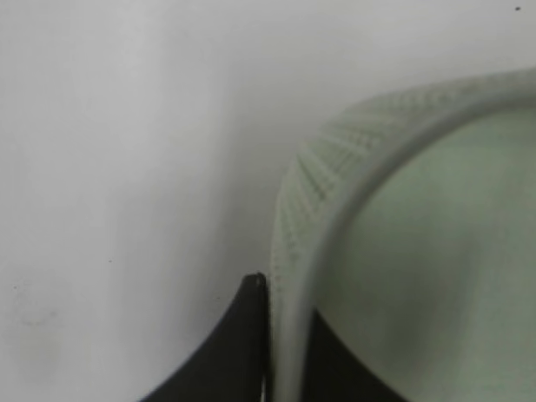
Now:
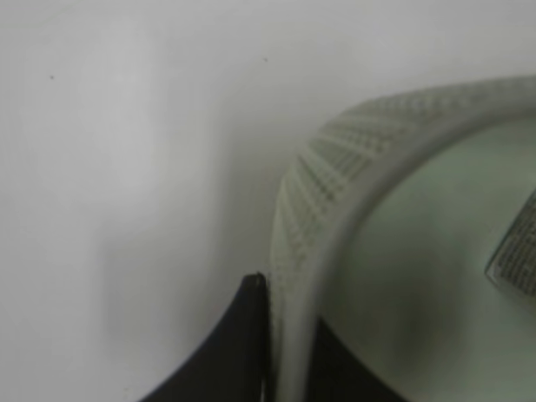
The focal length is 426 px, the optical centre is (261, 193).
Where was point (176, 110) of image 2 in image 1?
out of view
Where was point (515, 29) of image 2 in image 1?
out of view
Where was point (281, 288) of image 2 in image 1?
on the gripper
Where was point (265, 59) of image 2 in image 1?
out of view
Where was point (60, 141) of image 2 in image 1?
out of view
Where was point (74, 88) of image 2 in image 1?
out of view
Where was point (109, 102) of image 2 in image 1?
out of view
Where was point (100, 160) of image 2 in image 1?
out of view
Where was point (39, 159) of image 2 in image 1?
out of view
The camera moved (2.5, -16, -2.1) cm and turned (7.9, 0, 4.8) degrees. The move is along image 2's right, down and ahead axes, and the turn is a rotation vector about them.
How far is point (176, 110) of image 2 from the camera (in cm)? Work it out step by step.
Same point in image 1: out of view, so can't triangulate
Depth ≈ 19.1 cm
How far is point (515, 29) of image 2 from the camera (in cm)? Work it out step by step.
Same point in image 1: out of view, so can't triangulate
Depth ≈ 19.6 cm
